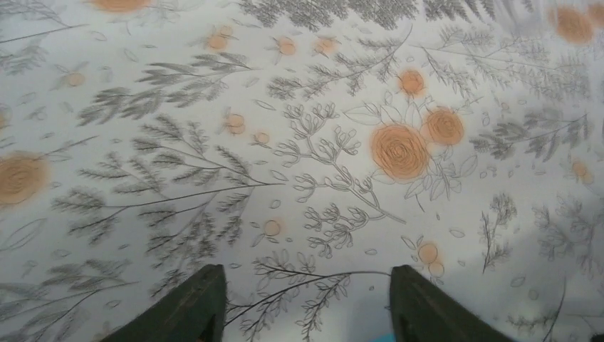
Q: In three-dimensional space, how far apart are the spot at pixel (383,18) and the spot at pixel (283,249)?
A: about 18.8 cm
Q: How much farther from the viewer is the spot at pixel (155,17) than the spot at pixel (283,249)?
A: about 3.6 cm
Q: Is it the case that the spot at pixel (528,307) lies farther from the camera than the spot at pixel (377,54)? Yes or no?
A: no
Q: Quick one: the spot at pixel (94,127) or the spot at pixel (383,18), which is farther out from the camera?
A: the spot at pixel (383,18)
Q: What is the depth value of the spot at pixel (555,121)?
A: about 22.9 cm
